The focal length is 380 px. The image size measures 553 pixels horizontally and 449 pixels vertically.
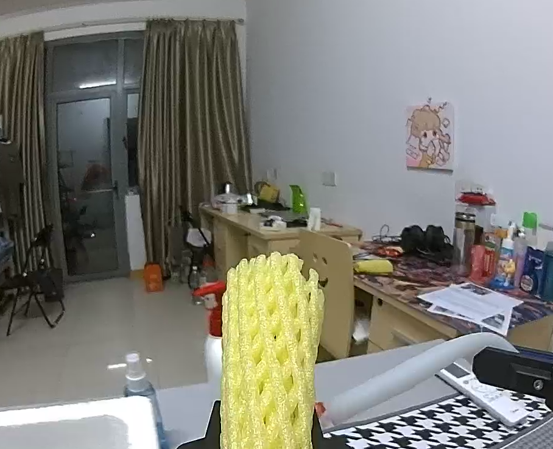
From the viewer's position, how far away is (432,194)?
61.78 inches

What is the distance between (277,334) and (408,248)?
1.42 meters

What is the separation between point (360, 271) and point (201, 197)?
114.49 inches

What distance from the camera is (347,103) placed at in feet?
7.16

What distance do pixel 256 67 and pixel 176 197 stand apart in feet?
5.10

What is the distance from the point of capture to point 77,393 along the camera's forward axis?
1610mm

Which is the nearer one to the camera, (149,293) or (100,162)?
(149,293)

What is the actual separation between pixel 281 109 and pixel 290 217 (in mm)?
1146

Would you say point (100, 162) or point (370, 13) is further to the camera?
point (100, 162)

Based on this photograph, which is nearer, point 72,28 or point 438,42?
point 438,42

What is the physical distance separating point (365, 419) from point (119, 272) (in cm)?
377.9

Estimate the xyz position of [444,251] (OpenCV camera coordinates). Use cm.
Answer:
(65.1, 8.0, 136.2)

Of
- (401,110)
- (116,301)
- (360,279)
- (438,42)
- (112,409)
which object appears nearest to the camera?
(112,409)

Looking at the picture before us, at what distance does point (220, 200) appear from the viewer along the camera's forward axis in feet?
10.62

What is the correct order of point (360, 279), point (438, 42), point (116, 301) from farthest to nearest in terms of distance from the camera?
point (116, 301), point (438, 42), point (360, 279)

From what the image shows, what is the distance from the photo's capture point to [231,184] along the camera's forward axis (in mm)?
3751

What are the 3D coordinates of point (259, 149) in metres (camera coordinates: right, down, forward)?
(-0.159, -0.747, 3.673)

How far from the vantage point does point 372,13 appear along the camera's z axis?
1.83 metres

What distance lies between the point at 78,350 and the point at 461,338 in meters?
2.47

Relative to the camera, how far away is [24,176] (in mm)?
3110

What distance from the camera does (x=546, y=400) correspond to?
0.396ft

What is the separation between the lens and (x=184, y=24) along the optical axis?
3.55 metres

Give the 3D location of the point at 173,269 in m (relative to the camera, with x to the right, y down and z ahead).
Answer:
(-0.997, 0.416, 3.529)
